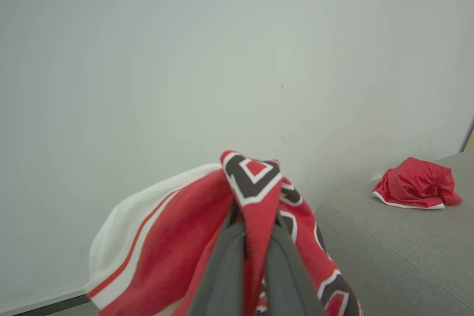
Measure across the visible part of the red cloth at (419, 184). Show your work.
True size ~ 11.1 cm
Endpoints: (415, 208), (423, 161)
Size in the image = sqrt((423 - 415)**2 + (208 - 161)**2) = 48 px
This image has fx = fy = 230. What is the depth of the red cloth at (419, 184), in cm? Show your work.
Depth = focal length * true size / size in the image = 230 * 11.1 / 48 = 53.2 cm
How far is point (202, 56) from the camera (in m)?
0.536
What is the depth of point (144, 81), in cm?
50.2
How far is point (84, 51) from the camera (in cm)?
43.5
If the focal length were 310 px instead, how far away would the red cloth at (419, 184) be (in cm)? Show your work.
Depth = focal length * true size / size in the image = 310 * 11.1 / 48 = 71.7 cm
